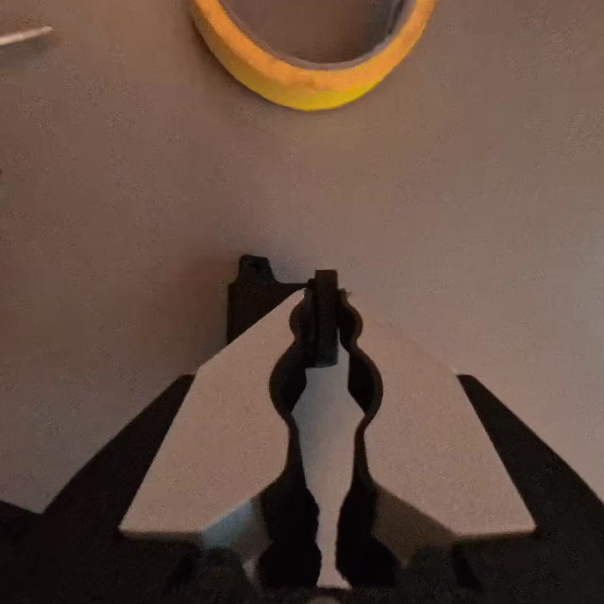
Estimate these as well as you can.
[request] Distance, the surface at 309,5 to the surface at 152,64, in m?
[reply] 0.073 m
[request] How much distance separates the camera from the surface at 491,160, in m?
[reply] 0.204 m
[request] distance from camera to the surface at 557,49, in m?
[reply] 0.213 m
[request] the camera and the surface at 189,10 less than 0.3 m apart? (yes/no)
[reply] Yes
